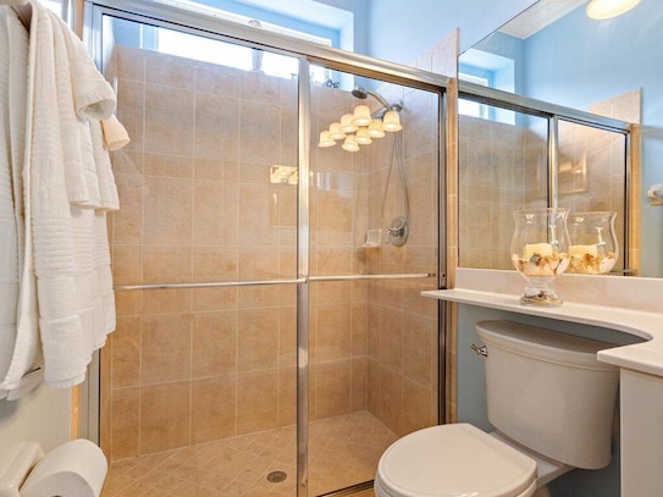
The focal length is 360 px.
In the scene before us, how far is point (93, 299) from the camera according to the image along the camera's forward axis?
0.73 meters

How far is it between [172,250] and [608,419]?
1.72 m

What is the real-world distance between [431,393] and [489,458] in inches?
30.0

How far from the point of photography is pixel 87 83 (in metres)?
0.66

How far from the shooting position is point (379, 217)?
1901 mm

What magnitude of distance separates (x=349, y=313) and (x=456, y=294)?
25.1 inches

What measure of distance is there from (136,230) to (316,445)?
1.31m

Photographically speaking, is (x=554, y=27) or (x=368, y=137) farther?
(x=368, y=137)

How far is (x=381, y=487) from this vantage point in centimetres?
97

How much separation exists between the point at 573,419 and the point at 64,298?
4.16ft

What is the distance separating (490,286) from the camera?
1519 millimetres

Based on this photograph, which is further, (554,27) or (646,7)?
(554,27)

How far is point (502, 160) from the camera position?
1584 millimetres

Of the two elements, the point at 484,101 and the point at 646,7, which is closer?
the point at 646,7

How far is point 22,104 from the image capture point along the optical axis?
590 millimetres

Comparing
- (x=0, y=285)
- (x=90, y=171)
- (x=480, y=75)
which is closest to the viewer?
(x=0, y=285)

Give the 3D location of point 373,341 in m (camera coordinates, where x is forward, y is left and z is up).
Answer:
(2.01, -0.23, -0.52)

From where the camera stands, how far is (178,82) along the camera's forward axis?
5.63 feet

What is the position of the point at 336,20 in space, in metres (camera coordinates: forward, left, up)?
(2.53, -0.03, 1.61)

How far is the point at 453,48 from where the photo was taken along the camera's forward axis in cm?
173

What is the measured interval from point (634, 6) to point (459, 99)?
69 centimetres

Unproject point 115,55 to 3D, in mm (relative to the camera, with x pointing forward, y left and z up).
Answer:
(1466, 884, 788)

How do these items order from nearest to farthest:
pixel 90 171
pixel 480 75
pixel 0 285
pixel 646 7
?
1. pixel 0 285
2. pixel 90 171
3. pixel 646 7
4. pixel 480 75
